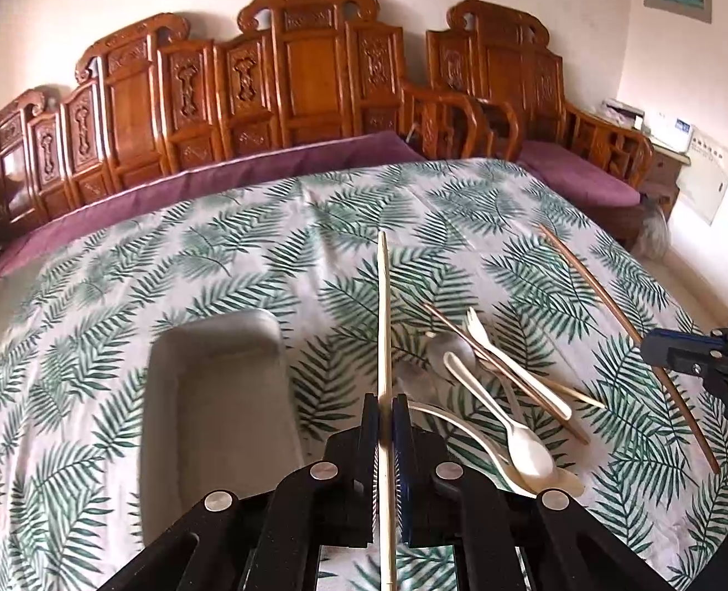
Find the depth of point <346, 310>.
Its depth is about 0.359 m.

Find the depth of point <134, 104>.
Its depth is about 0.914 m.

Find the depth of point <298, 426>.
Its depth is about 0.260 m.

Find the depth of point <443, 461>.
Its depth is about 0.081 m.

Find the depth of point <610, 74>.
Its depth is about 1.229 m.

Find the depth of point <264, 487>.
Its depth is about 0.220 m.

